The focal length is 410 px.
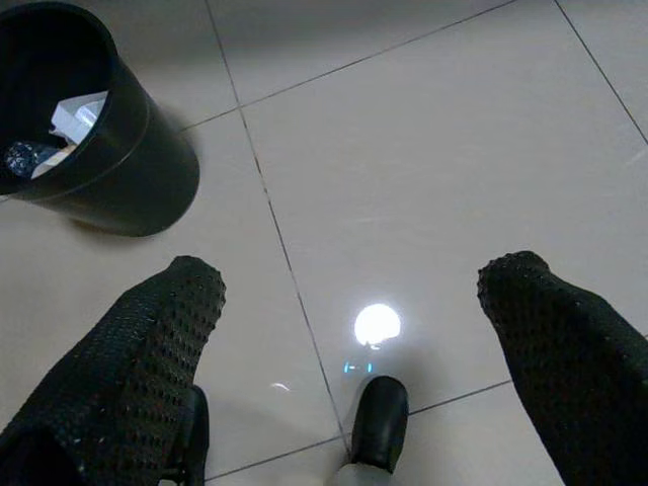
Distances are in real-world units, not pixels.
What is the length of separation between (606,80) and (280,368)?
677 mm

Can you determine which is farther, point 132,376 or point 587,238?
point 587,238

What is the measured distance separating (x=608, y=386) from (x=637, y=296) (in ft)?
2.084

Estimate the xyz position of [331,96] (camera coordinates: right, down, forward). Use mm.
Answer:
(16, -246, 712)

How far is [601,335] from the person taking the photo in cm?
6.4

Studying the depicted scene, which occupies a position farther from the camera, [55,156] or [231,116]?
[231,116]

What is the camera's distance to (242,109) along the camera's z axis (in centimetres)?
73.3

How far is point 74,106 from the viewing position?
51.4 centimetres

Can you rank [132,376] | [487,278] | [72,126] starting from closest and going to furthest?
[132,376], [487,278], [72,126]

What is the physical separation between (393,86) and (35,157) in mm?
550

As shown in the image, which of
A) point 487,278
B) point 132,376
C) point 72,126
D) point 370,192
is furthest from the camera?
point 370,192

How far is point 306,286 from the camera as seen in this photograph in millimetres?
633

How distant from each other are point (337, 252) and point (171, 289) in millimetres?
561

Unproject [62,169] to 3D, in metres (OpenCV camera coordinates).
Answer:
(-0.283, -0.076, 0.448)

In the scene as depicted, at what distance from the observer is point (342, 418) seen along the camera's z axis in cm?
58.1

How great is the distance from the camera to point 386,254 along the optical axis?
0.627 metres

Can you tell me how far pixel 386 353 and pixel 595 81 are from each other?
0.543 meters

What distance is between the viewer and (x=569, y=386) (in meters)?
0.071

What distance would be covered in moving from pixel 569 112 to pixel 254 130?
513mm

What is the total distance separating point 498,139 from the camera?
0.650m

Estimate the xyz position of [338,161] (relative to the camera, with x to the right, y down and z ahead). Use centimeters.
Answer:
(2.7, -12.7, 67.7)

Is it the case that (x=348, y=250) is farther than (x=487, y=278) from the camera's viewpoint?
Yes

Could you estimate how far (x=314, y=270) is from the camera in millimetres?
637
